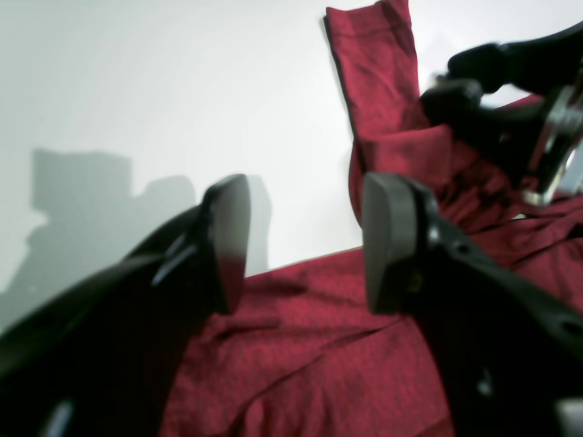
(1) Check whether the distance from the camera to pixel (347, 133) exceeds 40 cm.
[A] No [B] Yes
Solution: A
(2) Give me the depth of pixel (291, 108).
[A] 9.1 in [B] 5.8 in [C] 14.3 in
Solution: A
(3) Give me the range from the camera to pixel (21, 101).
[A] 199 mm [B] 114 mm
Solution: A
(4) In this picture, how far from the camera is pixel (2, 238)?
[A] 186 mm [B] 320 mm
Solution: A
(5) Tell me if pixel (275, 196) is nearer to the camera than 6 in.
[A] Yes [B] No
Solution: B
